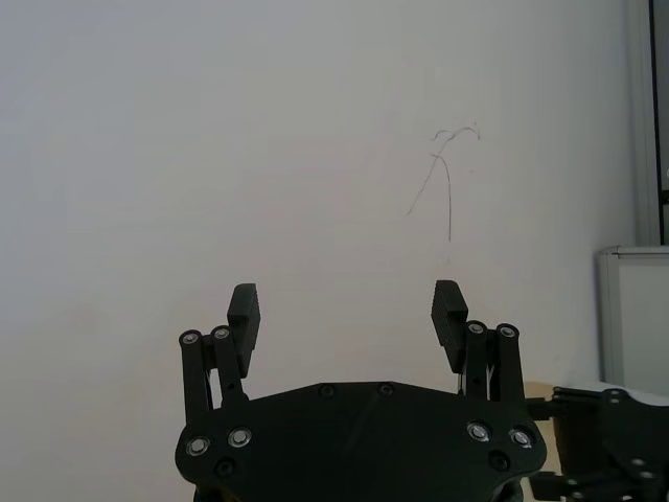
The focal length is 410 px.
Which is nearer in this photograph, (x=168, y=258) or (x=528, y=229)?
(x=168, y=258)

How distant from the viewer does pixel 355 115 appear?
1.360ft

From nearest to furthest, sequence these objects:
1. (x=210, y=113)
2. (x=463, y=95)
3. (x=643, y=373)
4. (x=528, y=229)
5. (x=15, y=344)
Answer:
(x=15, y=344) < (x=210, y=113) < (x=463, y=95) < (x=528, y=229) < (x=643, y=373)

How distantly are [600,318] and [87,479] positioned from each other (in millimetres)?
912

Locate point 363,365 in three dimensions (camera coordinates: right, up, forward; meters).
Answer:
(0.029, -0.131, 0.449)

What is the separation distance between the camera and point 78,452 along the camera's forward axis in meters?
0.284

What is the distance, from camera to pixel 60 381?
0.276m

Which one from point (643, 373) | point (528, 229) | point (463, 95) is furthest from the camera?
point (643, 373)

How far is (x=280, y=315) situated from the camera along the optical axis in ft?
1.233

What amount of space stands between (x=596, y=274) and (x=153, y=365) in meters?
0.836

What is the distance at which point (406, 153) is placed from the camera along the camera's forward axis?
461mm

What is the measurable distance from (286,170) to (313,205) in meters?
0.041

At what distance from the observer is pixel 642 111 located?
36.09 inches

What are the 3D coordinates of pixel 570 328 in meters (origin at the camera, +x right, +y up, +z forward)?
(0.432, -0.155, 0.755)

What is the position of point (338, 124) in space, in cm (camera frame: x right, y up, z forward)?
(0.2, 11.6, 40.1)

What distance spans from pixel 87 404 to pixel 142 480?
7.5 centimetres

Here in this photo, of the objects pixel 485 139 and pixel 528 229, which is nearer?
pixel 485 139

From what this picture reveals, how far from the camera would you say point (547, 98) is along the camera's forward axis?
66.3 centimetres

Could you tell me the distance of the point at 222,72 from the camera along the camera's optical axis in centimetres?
32.7

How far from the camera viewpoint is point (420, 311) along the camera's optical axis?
48.9 cm

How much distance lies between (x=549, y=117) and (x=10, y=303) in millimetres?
733

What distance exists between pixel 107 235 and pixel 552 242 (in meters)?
0.666

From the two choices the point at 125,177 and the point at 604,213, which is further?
the point at 604,213
